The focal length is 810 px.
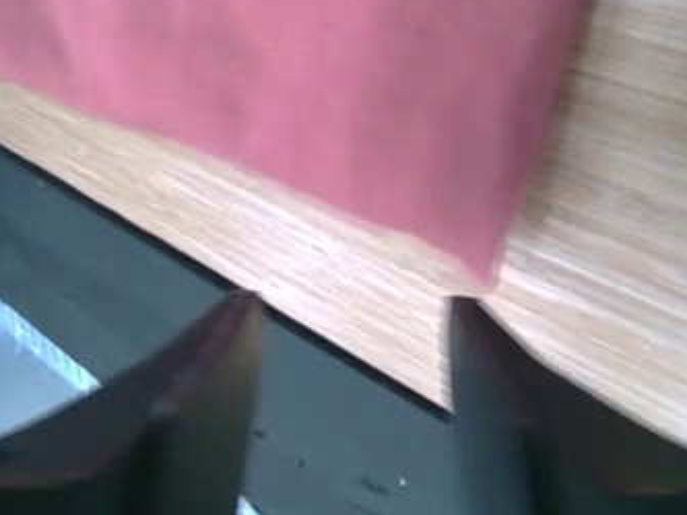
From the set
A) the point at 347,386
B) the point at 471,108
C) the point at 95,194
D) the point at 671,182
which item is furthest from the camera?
the point at 95,194

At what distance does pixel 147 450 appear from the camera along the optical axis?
7.5 cm

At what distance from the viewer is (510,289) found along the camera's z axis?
21.5cm

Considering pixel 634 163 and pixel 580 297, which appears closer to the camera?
pixel 634 163

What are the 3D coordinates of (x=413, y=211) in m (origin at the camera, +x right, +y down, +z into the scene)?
(0.019, -0.013, 0.223)

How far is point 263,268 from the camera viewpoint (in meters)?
0.289

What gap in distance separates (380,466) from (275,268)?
78 millimetres

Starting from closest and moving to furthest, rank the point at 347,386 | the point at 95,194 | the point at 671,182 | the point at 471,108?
the point at 671,182
the point at 471,108
the point at 347,386
the point at 95,194

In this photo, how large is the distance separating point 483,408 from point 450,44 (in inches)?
4.77

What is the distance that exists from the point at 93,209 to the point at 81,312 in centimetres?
6.8

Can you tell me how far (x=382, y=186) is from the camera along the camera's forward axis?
22.7 cm

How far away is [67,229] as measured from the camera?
37.7 centimetres

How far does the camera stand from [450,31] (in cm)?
19.1

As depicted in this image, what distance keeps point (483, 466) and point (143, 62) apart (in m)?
0.205

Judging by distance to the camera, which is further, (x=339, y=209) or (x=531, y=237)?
(x=339, y=209)

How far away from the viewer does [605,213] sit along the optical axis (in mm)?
186

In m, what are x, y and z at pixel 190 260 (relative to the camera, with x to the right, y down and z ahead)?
(-0.060, 0.001, 0.322)

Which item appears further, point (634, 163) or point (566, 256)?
point (566, 256)

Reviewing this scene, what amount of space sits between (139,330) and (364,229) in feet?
0.531

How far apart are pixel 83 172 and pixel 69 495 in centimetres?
31.6

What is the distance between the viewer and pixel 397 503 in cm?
28.8

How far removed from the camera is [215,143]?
262 millimetres

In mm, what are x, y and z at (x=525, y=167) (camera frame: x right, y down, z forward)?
(44, -22, 195)
